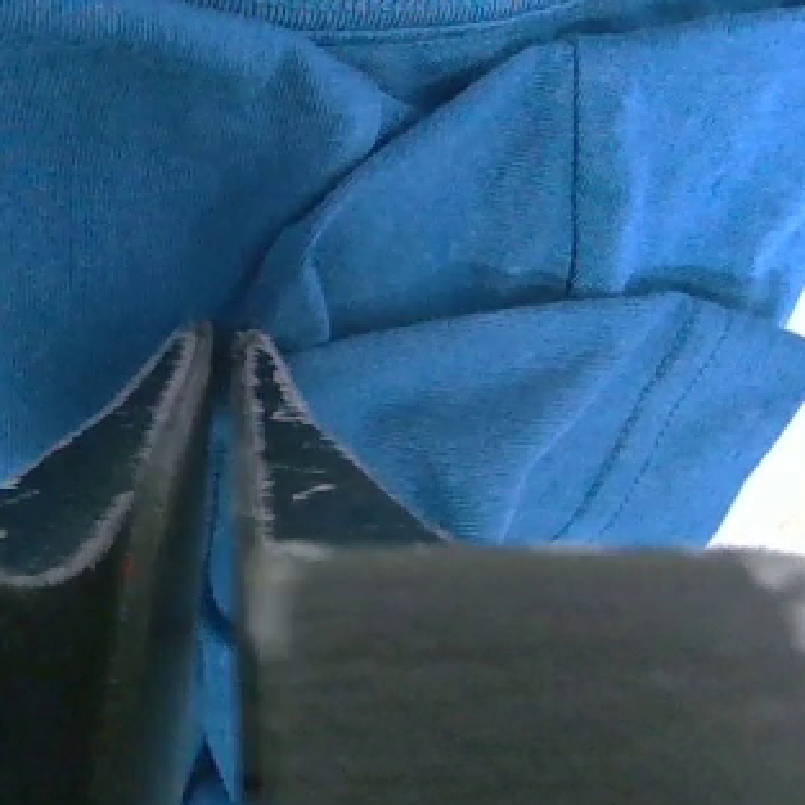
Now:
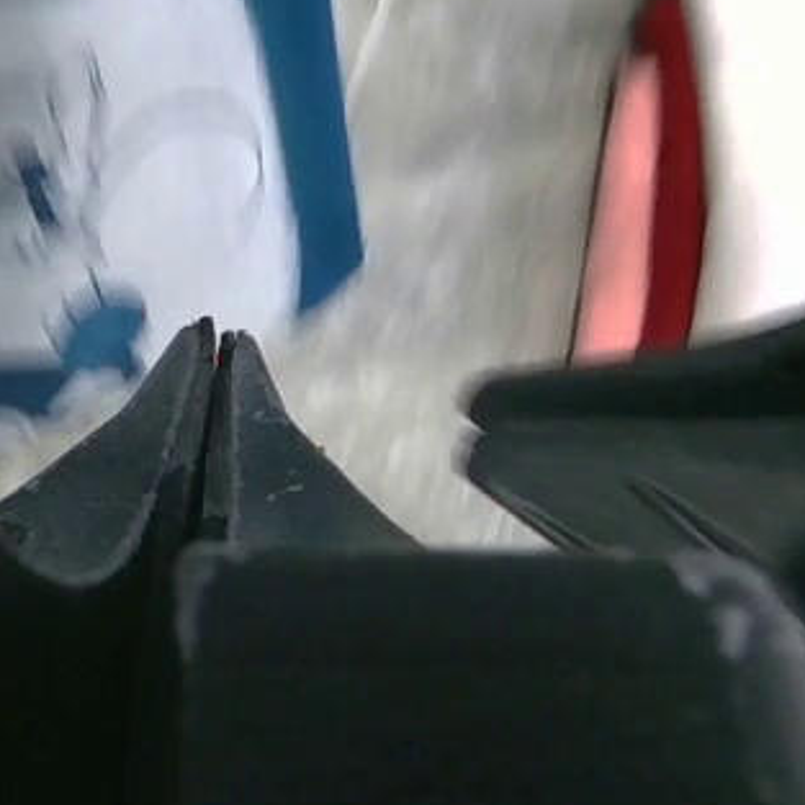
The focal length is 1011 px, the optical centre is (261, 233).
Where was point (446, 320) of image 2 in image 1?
hidden
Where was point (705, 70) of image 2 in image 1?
out of view
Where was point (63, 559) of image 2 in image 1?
on the gripper
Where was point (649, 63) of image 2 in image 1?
out of view
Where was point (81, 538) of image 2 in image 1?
on the gripper
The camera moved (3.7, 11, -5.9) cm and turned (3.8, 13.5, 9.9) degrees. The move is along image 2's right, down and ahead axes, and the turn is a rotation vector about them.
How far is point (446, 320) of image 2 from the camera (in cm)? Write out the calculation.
Match in image 1: hidden, so can't triangulate
Depth by eye: about 42.4 cm
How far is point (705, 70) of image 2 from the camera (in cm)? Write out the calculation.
Match in image 1: out of view, so can't triangulate
Depth by eye: about 43.6 cm
